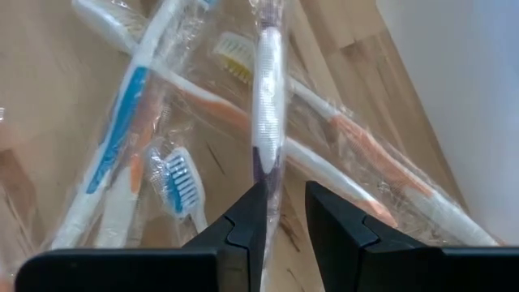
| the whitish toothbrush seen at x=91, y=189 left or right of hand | Left. |
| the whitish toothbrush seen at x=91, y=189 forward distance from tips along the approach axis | 5 millimeters. |
